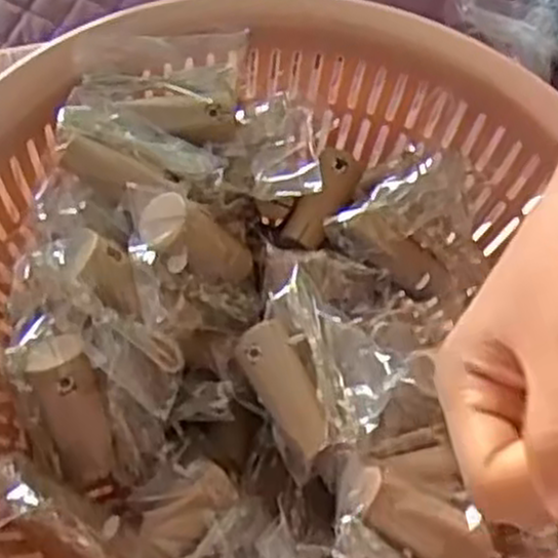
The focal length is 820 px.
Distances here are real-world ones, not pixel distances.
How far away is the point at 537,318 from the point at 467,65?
0.17 metres

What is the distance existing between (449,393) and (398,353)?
0.07 metres

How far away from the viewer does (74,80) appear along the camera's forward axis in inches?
12.69

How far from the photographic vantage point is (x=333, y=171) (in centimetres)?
36.3

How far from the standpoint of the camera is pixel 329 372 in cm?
31.0

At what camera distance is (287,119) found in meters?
0.36

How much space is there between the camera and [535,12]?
1.858ft

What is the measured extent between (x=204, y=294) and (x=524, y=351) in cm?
13.6

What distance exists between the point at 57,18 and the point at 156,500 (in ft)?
1.40

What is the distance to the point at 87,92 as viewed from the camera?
1.046ft

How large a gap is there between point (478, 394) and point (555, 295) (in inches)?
1.44

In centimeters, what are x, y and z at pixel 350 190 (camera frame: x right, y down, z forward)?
(3.2, -4.1, 36.3)

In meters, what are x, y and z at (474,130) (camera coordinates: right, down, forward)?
(0.089, -0.068, 0.364)

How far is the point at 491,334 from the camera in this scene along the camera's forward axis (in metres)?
0.24

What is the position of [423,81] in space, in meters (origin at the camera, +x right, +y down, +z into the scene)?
(0.066, -0.090, 0.362)

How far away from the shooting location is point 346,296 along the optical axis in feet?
1.15

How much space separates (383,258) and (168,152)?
0.10m

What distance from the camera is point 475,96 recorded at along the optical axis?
0.35 m

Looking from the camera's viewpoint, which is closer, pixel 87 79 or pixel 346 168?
pixel 87 79
